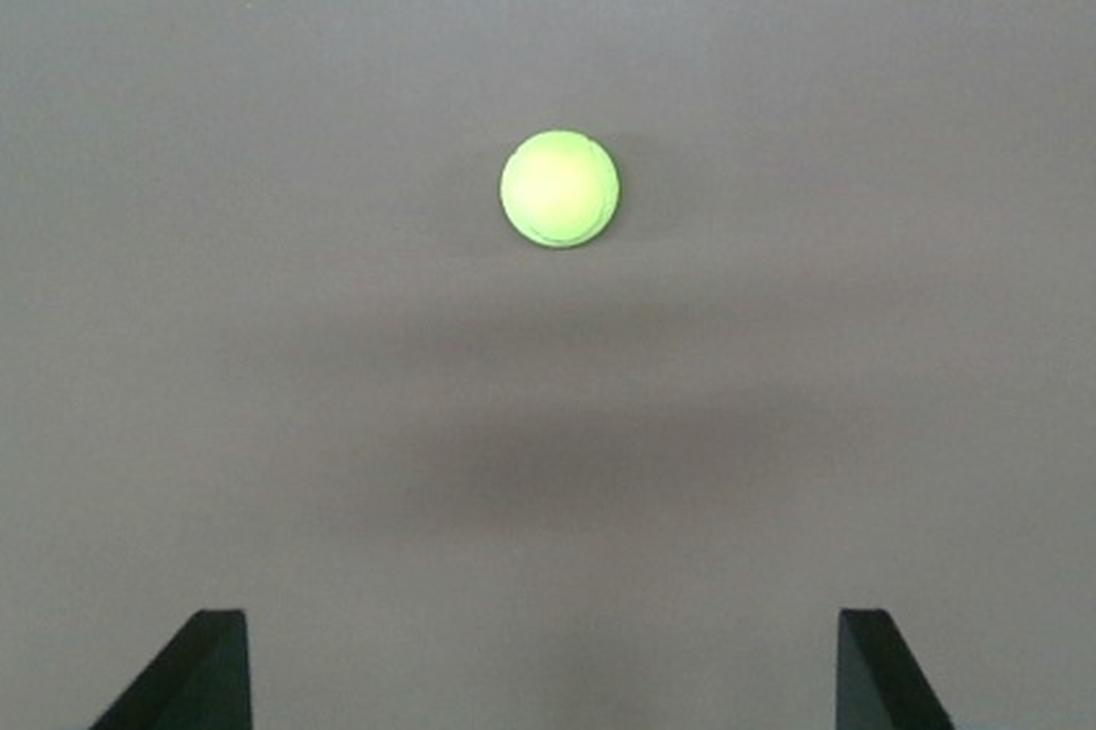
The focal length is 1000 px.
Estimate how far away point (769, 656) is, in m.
0.65
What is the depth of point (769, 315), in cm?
61.0
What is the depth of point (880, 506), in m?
0.63
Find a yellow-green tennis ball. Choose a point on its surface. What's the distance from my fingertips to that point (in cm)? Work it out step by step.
Where the fingertips would meet: at (546, 626), depth ≈ 16.4 cm
Yellow-green tennis ball: at (558, 174), depth ≈ 54.1 cm
Forward = object depth - fingertip depth = 54.1 - 16.4 = 37.7 cm
Right of the fingertips ≈ -1.7 cm
Down from the fingertips ≈ -10.2 cm
Distance = √(forward² + right² + down²) = √(37.7² + (-1.7)² + (-10.2)²) = 39.1 cm
